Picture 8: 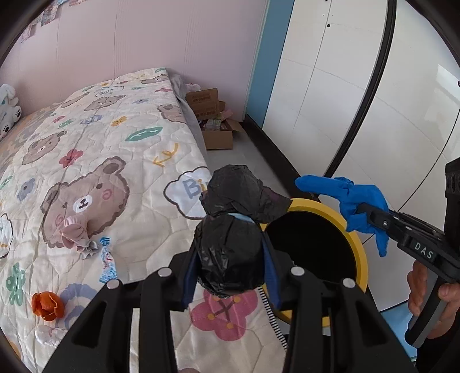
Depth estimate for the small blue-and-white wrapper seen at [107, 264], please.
About 17.8 centimeters from the camera.
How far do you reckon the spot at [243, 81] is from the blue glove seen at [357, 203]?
About 160.9 centimeters apart.
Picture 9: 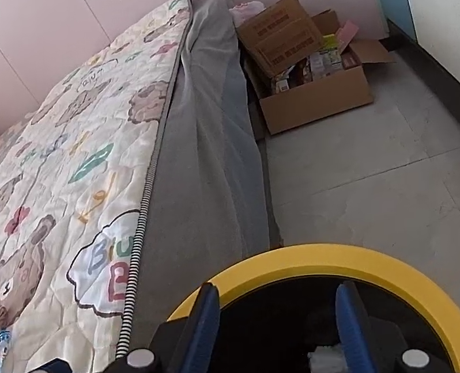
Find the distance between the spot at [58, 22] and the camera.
147.0 centimeters, roughly.
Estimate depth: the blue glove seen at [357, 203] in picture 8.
I'd estimate 15.5 centimeters.
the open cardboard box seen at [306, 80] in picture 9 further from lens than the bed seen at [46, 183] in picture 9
Yep.
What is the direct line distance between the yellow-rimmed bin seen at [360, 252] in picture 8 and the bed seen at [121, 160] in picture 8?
roughly 57.4 centimeters
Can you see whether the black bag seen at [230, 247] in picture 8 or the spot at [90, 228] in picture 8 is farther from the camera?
The spot at [90, 228] in picture 8, I'd say.
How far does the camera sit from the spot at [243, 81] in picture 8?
Looks like 136.9 centimeters.
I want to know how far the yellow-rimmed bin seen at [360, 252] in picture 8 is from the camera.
Close to 29.8 centimeters.
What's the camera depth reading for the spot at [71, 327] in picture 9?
The spot at [71, 327] in picture 9 sits about 32.5 centimeters away.
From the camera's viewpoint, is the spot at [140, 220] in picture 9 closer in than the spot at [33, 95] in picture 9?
Yep.
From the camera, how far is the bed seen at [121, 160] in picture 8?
33.4 centimeters from the camera.
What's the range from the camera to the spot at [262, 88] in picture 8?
Close to 124.0 centimeters.
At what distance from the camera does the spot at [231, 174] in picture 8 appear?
About 14.3 centimeters from the camera.
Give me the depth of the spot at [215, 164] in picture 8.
128.3 centimeters from the camera.
